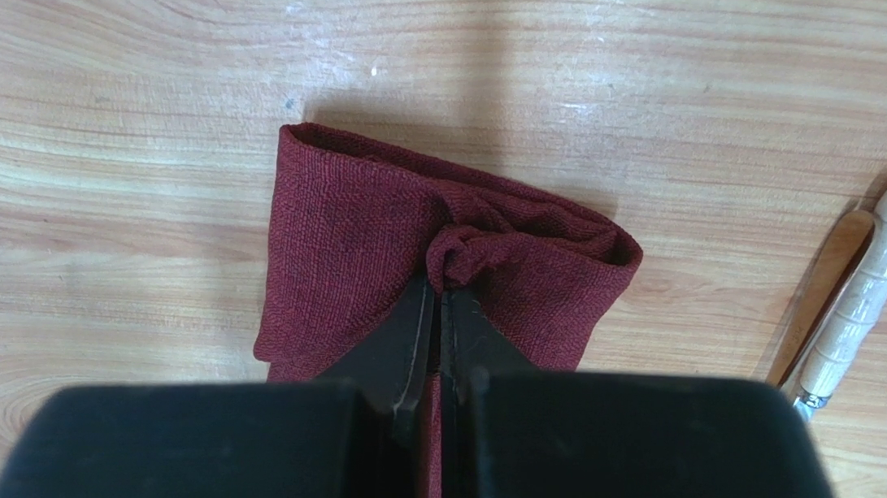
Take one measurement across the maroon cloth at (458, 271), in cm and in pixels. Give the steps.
Physical size ≈ 9.8 cm
Edge pixels: (269, 249), (622, 291)
Size in the image = √((622 - 269)² + (291 - 249)²) = 355 px
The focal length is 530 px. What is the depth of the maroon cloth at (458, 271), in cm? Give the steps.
Distance from the camera = focal length · physical size / size in the image = 530 · 9.8 / 355 = 14.6 cm
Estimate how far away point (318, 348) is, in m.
0.16
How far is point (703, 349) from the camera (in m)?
0.17
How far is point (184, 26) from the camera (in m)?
0.13
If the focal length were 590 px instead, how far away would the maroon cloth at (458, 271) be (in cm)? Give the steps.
Distance from the camera = focal length · physical size / size in the image = 590 · 9.8 / 355 = 16.3 cm
